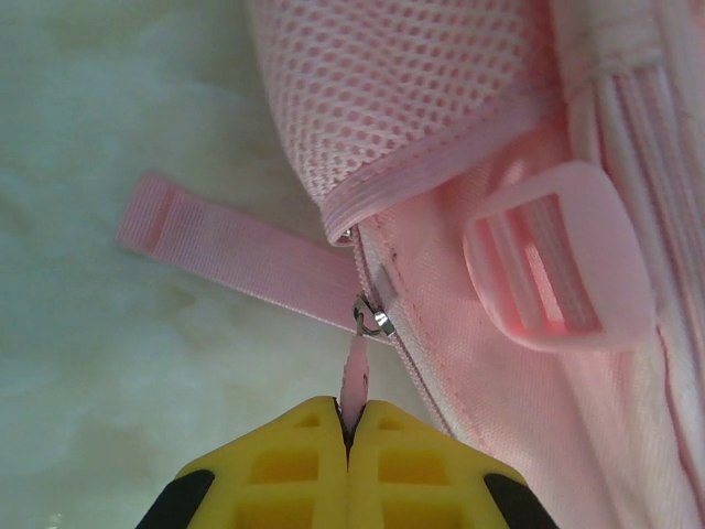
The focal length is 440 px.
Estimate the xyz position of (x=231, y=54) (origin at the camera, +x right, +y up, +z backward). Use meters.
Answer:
(-0.042, 0.079, -0.159)

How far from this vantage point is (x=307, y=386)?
6.46 inches

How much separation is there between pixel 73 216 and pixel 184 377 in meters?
0.066

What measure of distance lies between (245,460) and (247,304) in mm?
96

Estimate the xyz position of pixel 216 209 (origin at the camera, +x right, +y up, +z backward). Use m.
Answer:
(-0.046, 0.021, -0.156)

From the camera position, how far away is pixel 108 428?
144mm

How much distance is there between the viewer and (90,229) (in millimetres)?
144

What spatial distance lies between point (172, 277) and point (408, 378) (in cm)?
9.8

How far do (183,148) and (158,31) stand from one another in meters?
0.042

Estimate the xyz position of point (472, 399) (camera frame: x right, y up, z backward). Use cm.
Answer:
(3.8, -3.9, -12.8)

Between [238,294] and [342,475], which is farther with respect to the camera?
[238,294]

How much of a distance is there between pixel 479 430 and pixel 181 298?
108mm

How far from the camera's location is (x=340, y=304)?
0.550ft

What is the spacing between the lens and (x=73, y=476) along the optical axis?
141 millimetres

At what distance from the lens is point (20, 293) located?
0.138 meters

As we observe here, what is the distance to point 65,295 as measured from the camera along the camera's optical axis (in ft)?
0.465

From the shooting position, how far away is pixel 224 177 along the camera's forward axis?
0.516 feet

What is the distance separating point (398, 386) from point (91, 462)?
11.1cm

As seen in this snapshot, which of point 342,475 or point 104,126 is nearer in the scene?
point 342,475

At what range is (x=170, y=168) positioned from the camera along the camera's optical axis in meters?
0.152

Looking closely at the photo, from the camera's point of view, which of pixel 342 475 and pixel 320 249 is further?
pixel 320 249
